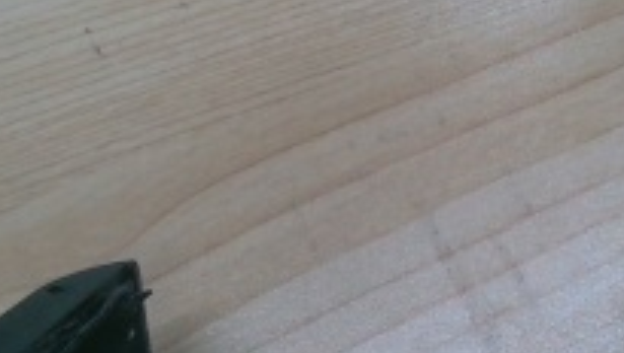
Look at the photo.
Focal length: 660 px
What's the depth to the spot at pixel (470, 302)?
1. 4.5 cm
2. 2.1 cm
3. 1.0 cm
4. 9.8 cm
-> 4.
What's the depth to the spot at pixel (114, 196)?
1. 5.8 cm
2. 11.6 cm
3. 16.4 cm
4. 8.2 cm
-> 2.
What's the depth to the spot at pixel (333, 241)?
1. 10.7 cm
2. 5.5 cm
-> 1.
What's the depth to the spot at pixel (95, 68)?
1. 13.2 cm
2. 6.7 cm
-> 1.
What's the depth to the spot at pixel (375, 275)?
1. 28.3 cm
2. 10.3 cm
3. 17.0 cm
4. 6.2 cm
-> 2.
